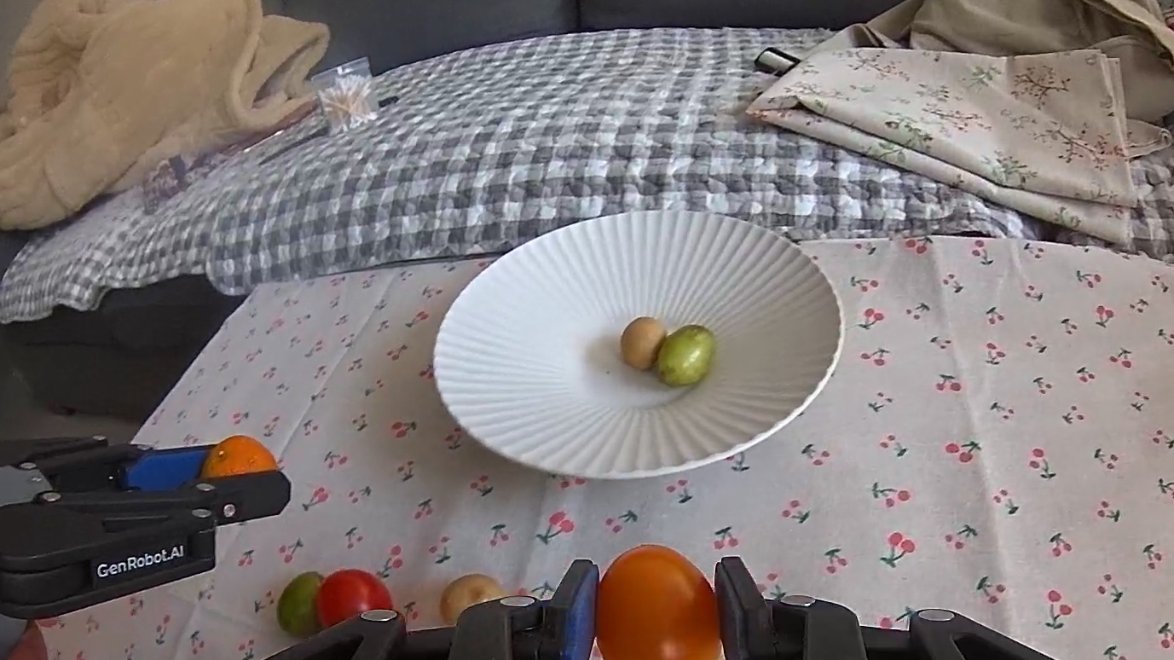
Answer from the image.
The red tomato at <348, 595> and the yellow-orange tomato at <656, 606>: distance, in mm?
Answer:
That's roughly 185 mm.
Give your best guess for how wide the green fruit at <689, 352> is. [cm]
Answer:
About 2.8 cm, judging by the image.
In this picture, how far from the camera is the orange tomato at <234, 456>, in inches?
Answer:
About 8.8 in from the camera.
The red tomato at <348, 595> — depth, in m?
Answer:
The depth is 0.249 m.
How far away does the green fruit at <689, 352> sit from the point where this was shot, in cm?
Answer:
Somewhere near 32.9 cm.
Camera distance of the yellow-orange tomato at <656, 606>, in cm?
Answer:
It's roughly 13.0 cm from the lens.
